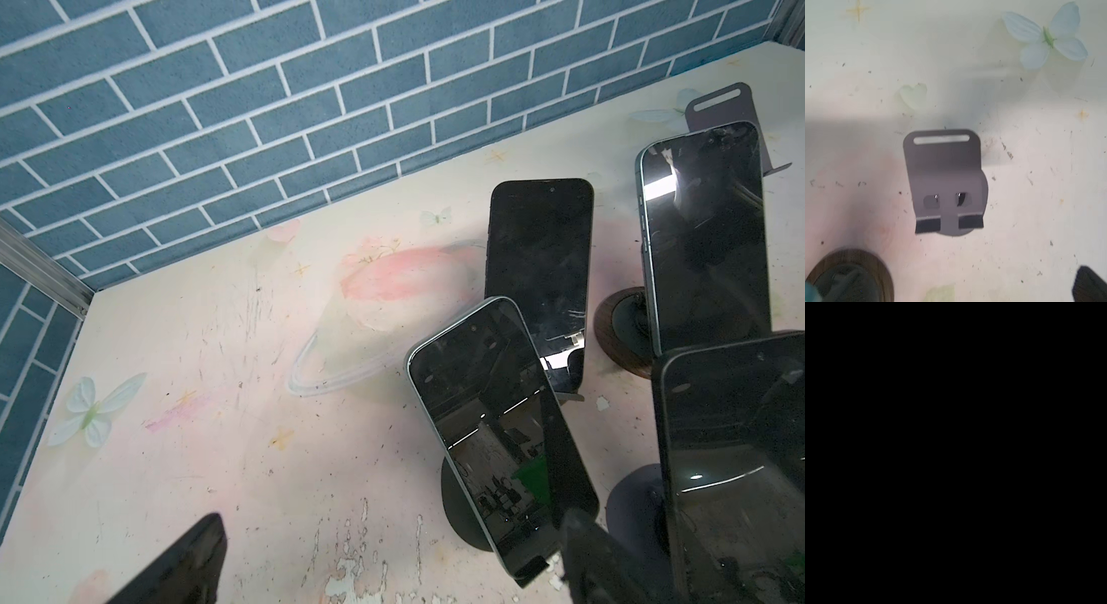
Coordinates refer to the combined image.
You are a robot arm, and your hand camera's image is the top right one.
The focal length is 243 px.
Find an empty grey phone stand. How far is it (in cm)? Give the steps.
Position in the image: (943, 178)
Edges: (910, 187), (985, 176)
Span in pixels = √((985 - 910)² + (187 - 176)²) = 76 px
True span ≈ 6.3 cm
Depth = focal length × true span / span in pixels = 243 × 6.3 / 76 = 20.1 cm
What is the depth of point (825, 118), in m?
0.292
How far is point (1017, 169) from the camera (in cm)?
28.5
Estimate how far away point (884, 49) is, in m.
0.313
